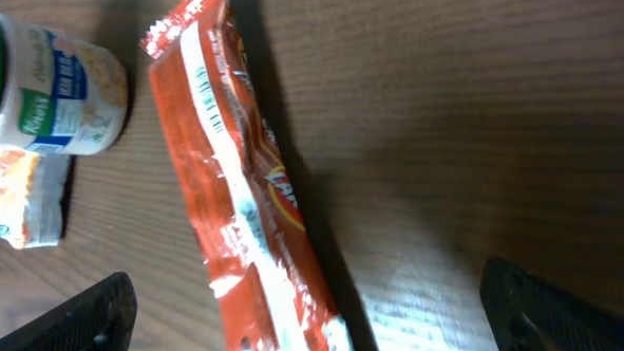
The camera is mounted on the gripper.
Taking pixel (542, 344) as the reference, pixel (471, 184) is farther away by 3.9cm.
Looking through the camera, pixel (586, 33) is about 9.7cm away.
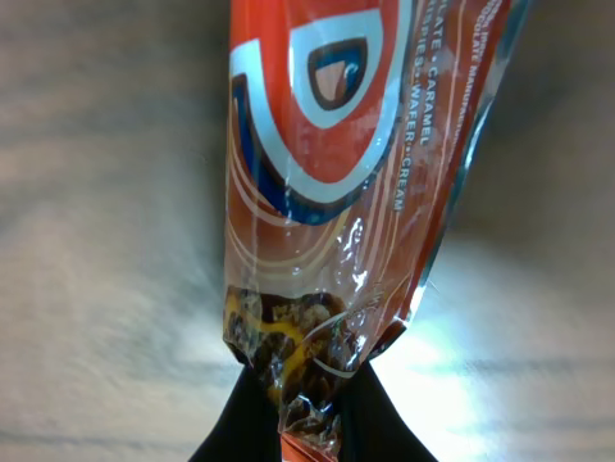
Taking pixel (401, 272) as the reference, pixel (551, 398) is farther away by 2.9cm.
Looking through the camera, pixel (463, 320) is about 9.4cm away.
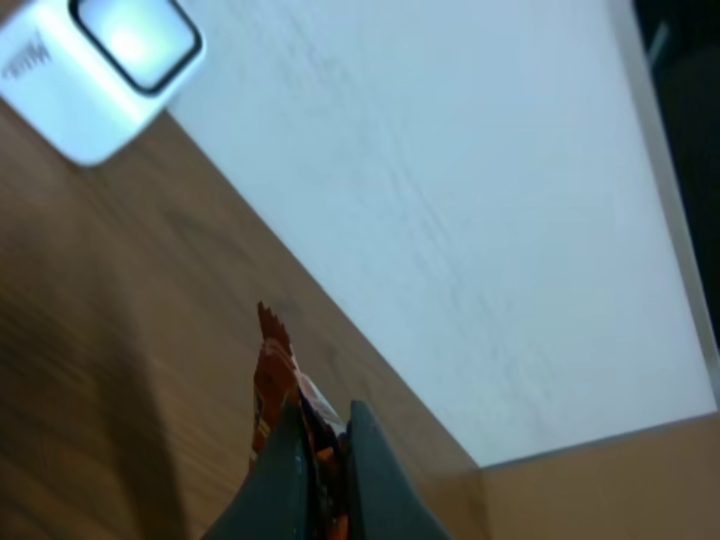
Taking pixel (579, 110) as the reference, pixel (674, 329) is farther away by 18.8cm.
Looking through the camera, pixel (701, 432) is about 73.7cm away.
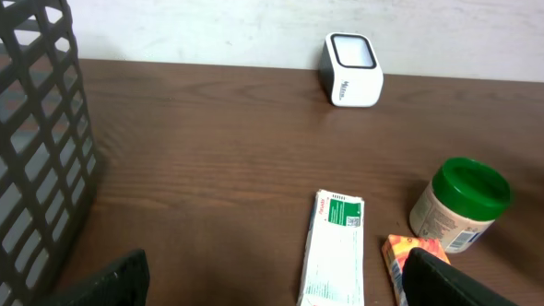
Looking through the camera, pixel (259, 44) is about 58.6cm away.
